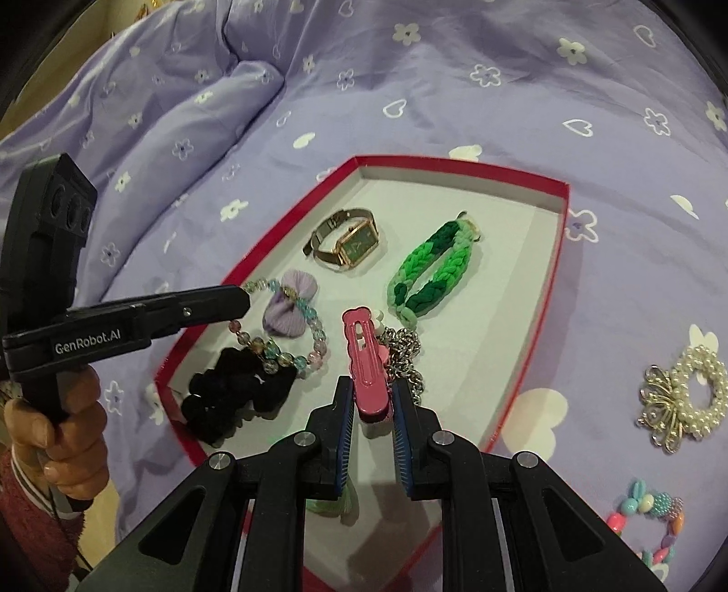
Q1. For a 3 cm opening, is the pink hair clip narrow enough?
A1. Yes

Q2. Which one is closer up, the pink hair clip or the black scrunchie?
A2. The pink hair clip

Q3. Quick check: how far is the purple bedspread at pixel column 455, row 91 from the black scrunchie at pixel column 232, row 391?
A3. 40.3 cm

